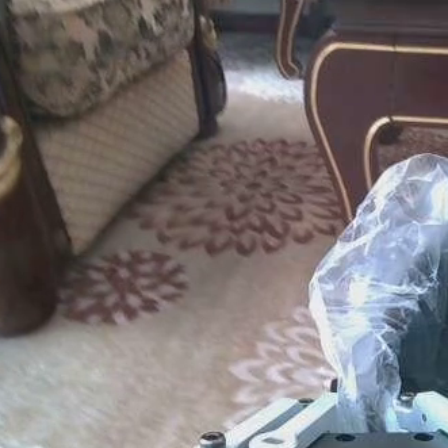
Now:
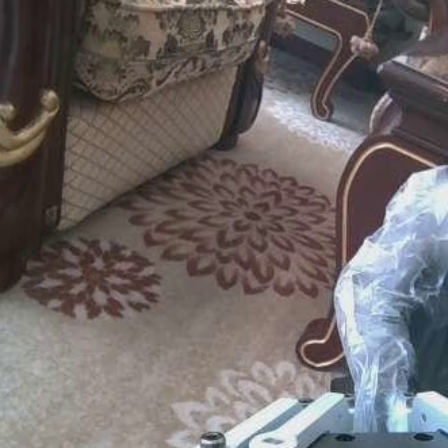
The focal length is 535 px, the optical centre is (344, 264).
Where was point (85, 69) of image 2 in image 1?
[35, 91]
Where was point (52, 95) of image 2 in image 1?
[10, 122]
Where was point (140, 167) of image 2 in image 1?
[130, 174]
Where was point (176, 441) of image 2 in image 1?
[243, 398]
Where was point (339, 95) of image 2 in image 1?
[303, 51]
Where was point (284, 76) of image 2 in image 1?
[245, 54]
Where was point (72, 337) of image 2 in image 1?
[119, 341]
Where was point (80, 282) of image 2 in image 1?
[111, 293]
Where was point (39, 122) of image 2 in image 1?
[9, 151]
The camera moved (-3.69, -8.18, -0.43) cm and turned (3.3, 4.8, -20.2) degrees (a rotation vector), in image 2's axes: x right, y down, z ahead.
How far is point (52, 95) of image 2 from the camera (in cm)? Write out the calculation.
In image 1: (10, 122)
Lens distortion: small
With the camera's turn undone = (10, 122) rotated by (-3.3, -4.8, 20.2) degrees = (21, 30)
Disparity in y = 30 − 95 = -65 px
Pixels from centre = 30 − 264 = -234 px
Depth = (focal length × move down − pixels from centre × move ahead) / disparity = (535 × (-8.18) − (-234) × (-0.43)) / (-65) = (-4376.3 − 100.62) / (-65) = -4476.92 / (-65) = 68.9 cm
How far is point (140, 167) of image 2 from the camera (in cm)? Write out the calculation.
In image 1: (130, 174)
Lens distortion: small
With the camera's turn undone = (130, 174) rotated by (-3.3, -4.8, 20.2) degrees = (121, 125)
Disparity in y = 125 − 167 = -42 px
Pixels from centre = 125 − 264 = -139 px
Depth = (focal length × move down − pixels from centre × move ahead) / disparity = (535 × (-8.18) − (-139) × (-0.43)) / (-42) = (-4376.3 − 59.77) / (-42) = -4436.07 / (-42) = 105.6 cm
